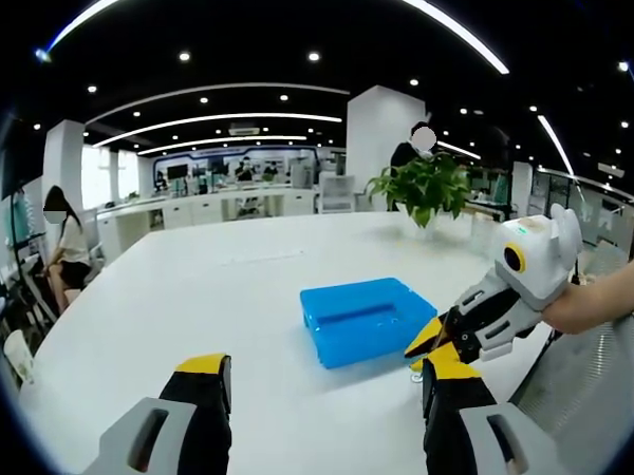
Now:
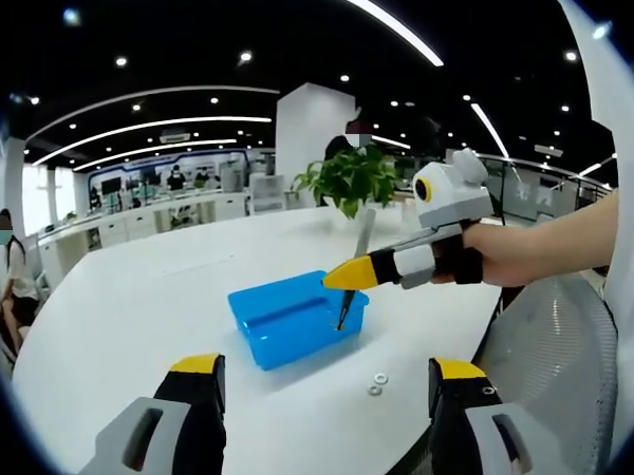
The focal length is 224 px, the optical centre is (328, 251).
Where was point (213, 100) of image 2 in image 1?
[283, 98]
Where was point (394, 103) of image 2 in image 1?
[463, 111]
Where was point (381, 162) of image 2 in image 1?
[455, 173]
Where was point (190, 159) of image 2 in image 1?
[259, 153]
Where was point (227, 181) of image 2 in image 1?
[297, 176]
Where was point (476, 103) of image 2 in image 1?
[542, 115]
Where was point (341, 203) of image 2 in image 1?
[414, 211]
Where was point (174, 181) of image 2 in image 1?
[243, 172]
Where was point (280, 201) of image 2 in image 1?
[349, 201]
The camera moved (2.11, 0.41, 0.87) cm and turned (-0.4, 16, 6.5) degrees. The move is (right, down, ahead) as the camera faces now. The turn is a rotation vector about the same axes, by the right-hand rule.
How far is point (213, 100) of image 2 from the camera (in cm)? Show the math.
In image 1: (283, 98)
Lens distortion: too large to triangulate
Depth by eye ≈ 310.5 cm
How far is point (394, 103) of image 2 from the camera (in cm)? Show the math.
In image 1: (463, 111)
Lens distortion: too large to triangulate
Depth by eye ≈ 347.9 cm
